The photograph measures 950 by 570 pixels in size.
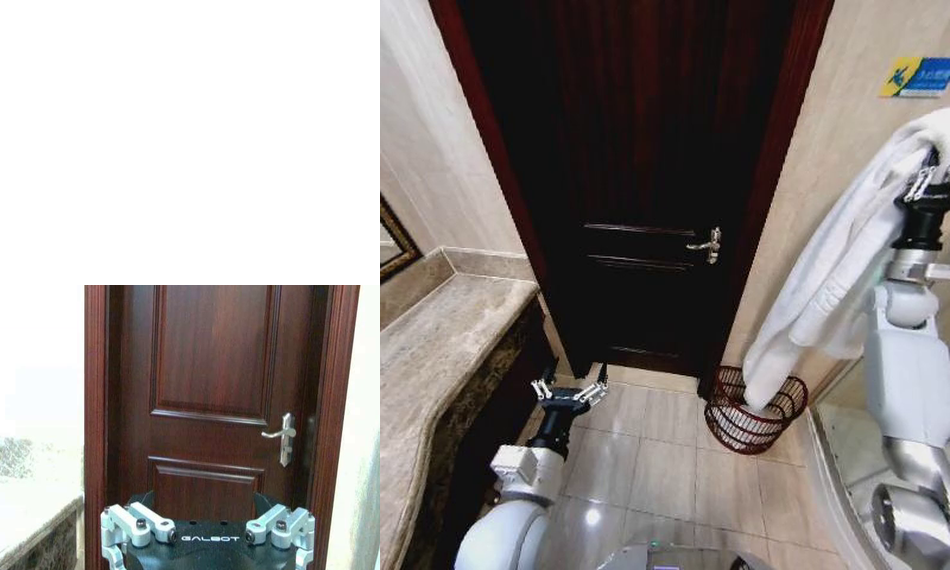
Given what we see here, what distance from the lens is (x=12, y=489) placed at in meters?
0.636

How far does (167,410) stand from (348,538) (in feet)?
2.137

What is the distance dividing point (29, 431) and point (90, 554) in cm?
36.0

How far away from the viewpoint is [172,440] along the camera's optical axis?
0.750 metres

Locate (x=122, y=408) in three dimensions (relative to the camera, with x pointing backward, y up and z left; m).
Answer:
(-0.750, 0.052, 0.241)

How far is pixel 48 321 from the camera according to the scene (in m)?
0.667

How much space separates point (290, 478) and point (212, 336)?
0.457 m

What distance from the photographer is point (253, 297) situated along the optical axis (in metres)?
0.702

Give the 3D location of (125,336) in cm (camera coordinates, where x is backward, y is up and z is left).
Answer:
(-72.9, 23.5, 22.6)

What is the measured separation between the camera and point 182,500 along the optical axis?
0.761m

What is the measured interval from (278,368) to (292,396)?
0.085 metres

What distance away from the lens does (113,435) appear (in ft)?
2.316

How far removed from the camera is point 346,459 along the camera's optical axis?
2.045 feet

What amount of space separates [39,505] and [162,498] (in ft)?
1.205

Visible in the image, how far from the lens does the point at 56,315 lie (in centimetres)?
66.4

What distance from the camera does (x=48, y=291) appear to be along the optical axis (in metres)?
0.659

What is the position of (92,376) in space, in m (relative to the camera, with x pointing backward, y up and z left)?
(-0.649, 0.117, 0.302)

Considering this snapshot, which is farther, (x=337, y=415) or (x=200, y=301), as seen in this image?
(x=200, y=301)

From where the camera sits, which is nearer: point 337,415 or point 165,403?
point 337,415

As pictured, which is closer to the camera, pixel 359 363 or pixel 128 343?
pixel 359 363

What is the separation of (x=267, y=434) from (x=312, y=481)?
6.50 inches
